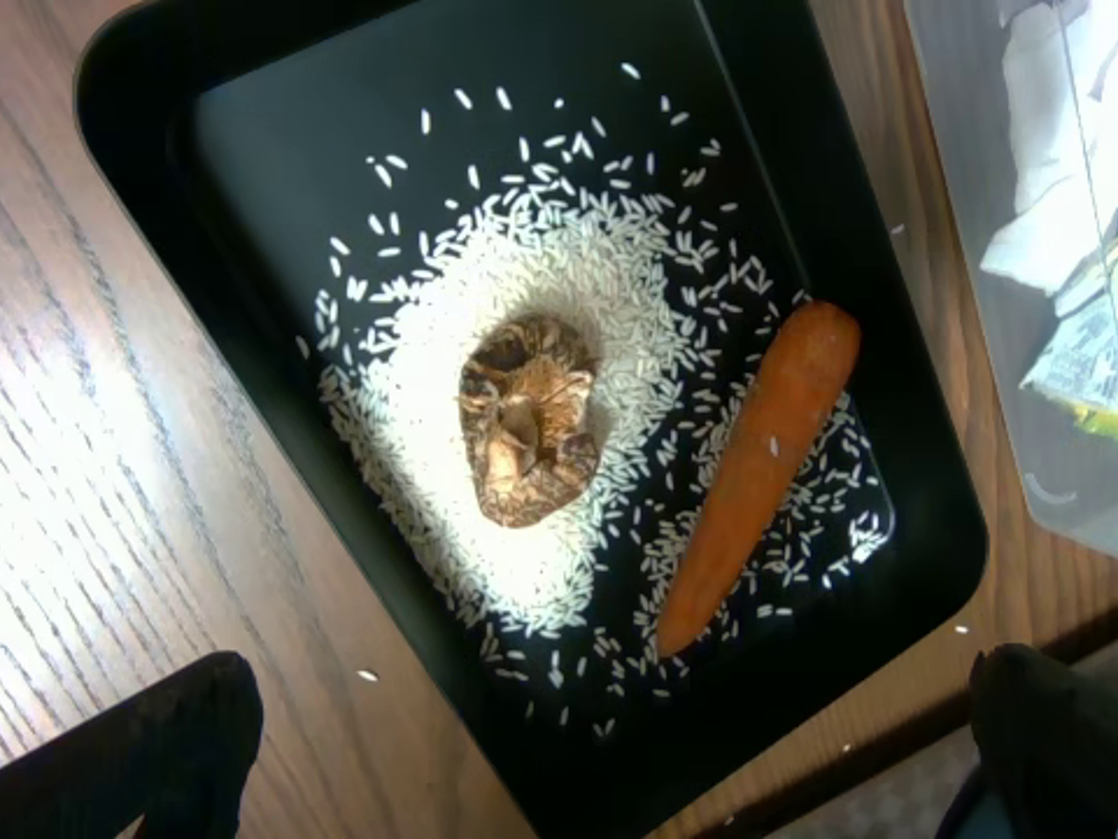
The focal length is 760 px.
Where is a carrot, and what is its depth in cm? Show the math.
Location: (816, 346)
Endpoints: (657, 647), (837, 308)
Size in the image = sqrt((837 - 657)^2 + (647 - 308)^2) = 384 px
True size: about 13.4 cm
Depth = focal length * true size / size in the image = 760 * 13.4 / 384 = 26.5 cm
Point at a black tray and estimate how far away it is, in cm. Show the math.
Location: (210, 154)
Endpoints: (303, 476), (845, 121)
Size in the image = sqrt((845 - 303)^2 + (476 - 121)^2) = 648 px
True size: about 19.6 cm
Depth = focal length * true size / size in the image = 760 * 19.6 / 648 = 23.0 cm
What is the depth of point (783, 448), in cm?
25.4
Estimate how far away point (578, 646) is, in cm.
27.1
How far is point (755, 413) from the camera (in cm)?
25.5
